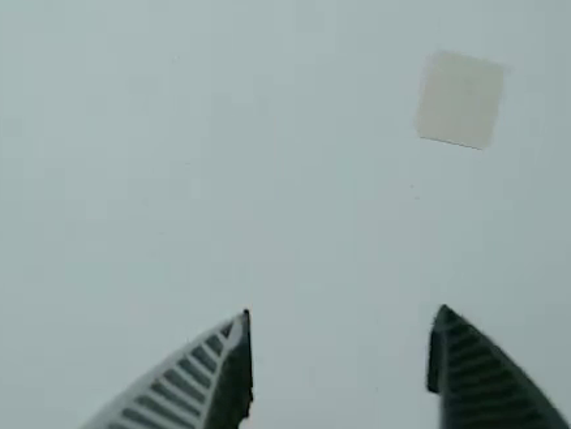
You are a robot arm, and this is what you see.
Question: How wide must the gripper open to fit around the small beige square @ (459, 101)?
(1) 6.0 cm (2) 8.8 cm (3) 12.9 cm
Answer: (1)

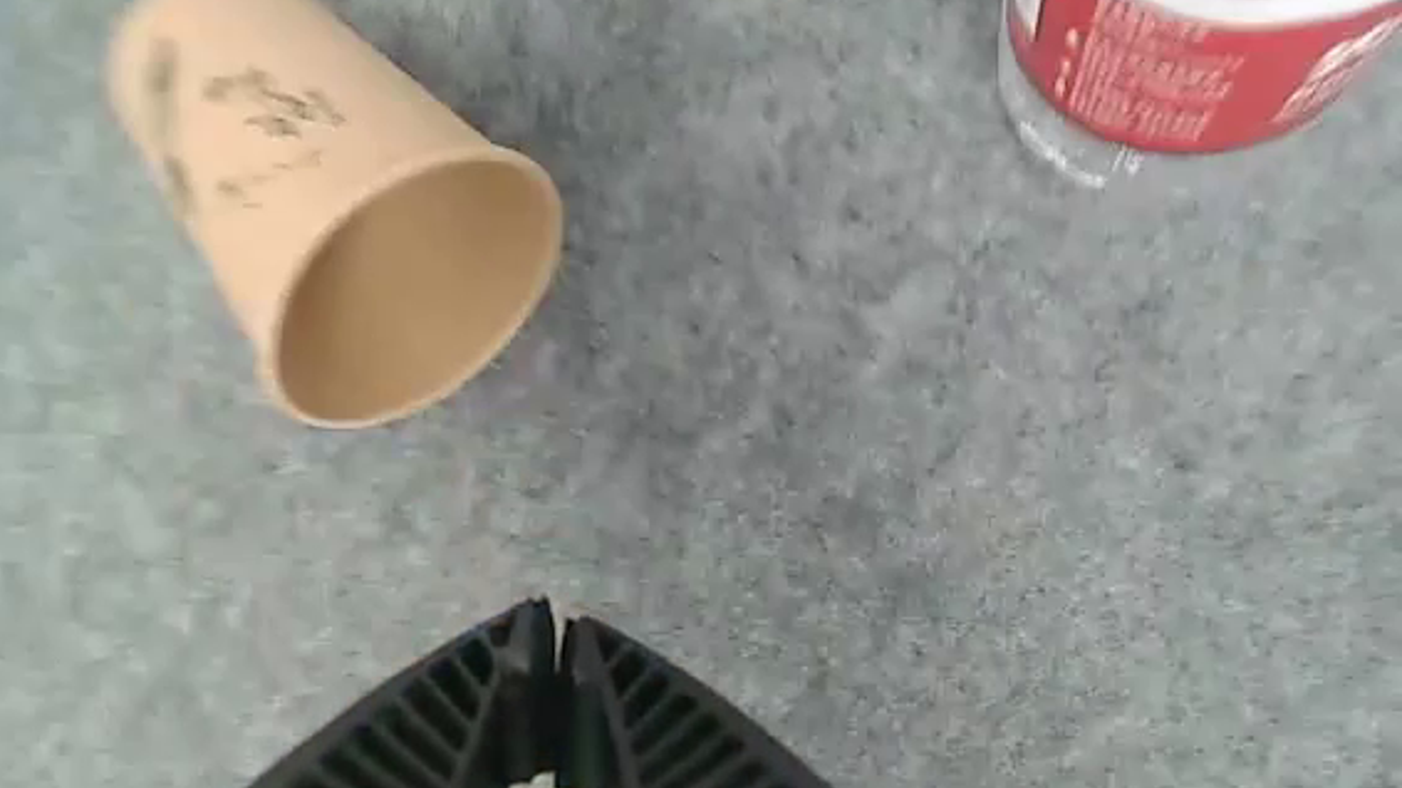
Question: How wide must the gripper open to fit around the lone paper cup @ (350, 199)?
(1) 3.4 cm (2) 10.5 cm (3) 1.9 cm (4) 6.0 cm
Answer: (4)

